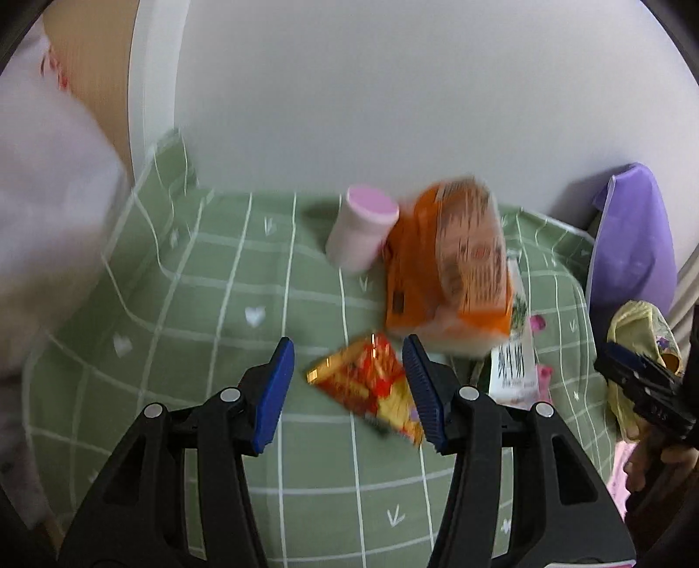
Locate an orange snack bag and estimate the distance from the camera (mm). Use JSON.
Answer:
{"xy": [454, 270], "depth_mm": 171}

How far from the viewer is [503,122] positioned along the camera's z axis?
215 millimetres

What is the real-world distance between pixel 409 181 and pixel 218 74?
0.22m

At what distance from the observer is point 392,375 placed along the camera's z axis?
0.17 m

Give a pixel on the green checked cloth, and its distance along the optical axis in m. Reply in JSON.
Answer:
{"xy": [197, 306], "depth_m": 0.176}

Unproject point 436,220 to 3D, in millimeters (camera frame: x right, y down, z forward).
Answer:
(71, -45, 194)

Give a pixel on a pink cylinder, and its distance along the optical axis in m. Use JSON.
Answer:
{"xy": [362, 227], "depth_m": 0.217}

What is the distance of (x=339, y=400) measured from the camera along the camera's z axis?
161 mm

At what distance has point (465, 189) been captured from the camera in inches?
6.78

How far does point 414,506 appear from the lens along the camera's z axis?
0.400 ft

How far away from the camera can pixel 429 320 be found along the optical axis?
0.607ft

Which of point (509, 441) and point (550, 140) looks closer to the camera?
point (509, 441)

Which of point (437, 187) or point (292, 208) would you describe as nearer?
point (437, 187)

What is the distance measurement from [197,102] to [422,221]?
23.3 centimetres

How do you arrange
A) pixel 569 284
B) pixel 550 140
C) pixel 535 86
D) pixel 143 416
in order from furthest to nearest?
pixel 569 284 → pixel 550 140 → pixel 535 86 → pixel 143 416

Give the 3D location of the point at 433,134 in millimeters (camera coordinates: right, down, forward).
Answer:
(90, -145, 231)

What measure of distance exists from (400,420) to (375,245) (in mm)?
145

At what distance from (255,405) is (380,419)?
10.1 cm

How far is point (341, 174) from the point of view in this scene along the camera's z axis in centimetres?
26.2

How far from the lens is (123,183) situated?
0.12m
